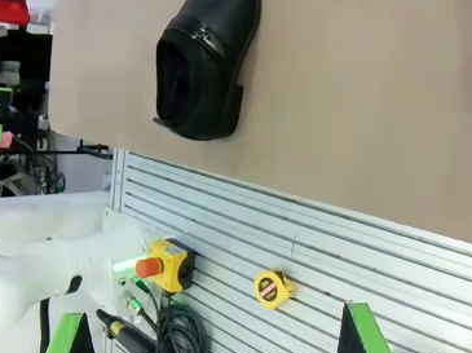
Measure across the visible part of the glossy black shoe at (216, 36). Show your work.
Physical span ≈ 10.2 cm
Endpoints: (168, 26), (250, 43)
Apparent span = sqrt((250 - 168)^2 + (43 - 26)^2) = 84 px
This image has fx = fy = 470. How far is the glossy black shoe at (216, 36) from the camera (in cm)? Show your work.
Depth = focal length * physical span / apparent span = 470 * 10.2 / 84 = 57.1 cm
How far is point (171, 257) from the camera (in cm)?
84.8
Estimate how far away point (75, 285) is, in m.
0.88
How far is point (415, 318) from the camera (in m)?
0.56
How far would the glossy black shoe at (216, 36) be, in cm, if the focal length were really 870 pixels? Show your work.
Depth = focal length * physical span / apparent span = 870 * 10.2 / 84 = 105.6 cm
